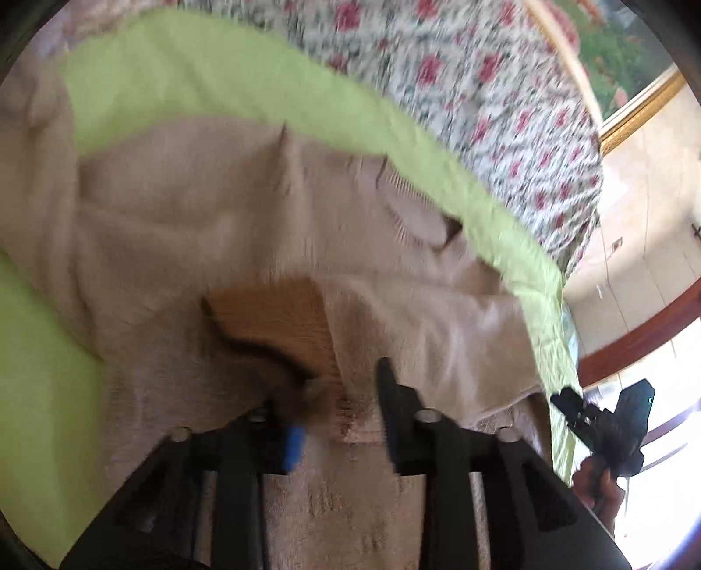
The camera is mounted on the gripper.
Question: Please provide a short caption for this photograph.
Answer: Handling a garment on a bed with grippers

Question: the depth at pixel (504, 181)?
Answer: Maybe 0.480 m.

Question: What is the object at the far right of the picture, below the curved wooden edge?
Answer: It is a black gripper held in a person's hand.

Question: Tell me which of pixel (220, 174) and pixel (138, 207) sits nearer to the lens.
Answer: Pixel (138, 207), by the look of it.

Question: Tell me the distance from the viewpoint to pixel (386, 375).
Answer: The depth is 0.103 m.

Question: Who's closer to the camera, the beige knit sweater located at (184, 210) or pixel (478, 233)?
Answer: The beige knit sweater located at (184, 210), I think.

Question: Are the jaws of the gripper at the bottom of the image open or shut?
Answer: Open

